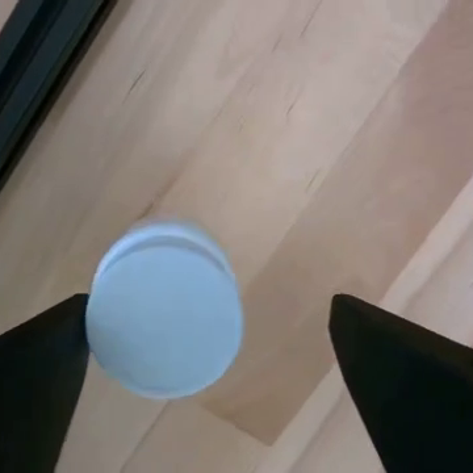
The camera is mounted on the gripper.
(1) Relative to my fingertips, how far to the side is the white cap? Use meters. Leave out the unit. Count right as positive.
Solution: -0.012
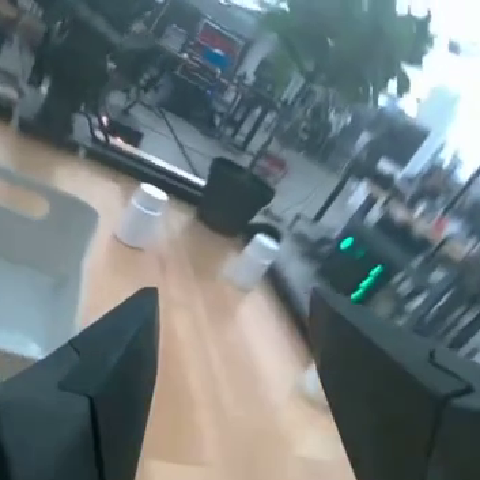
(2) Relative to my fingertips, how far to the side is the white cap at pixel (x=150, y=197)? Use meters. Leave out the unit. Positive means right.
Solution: -0.057
